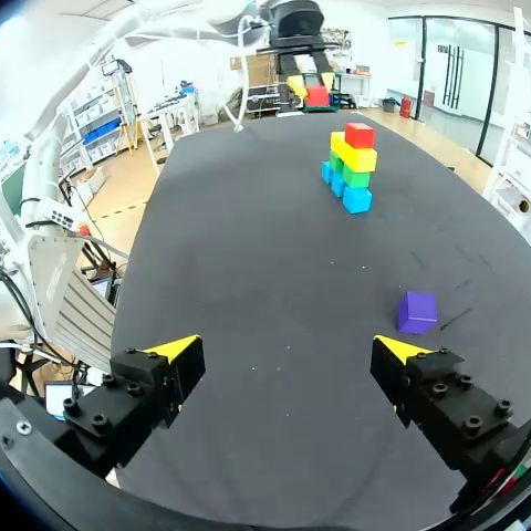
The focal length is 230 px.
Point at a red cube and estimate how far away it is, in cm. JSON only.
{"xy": [358, 133], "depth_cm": 26.9}
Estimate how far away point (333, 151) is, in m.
0.350
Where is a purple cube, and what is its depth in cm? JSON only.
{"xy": [417, 314], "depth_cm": 18.3}
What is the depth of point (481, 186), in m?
1.789
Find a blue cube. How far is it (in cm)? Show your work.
Position in the image: (356, 198)
Edge pixels: (343, 200), (371, 200)
Size in pixels = 371 - 343 = 28 px
Actual size: about 4.0 cm
Distance from the camera = focal length * actual size / size in pixels = 230 * 4.0 / 28 = 32.9 cm
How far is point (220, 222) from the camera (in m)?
0.327
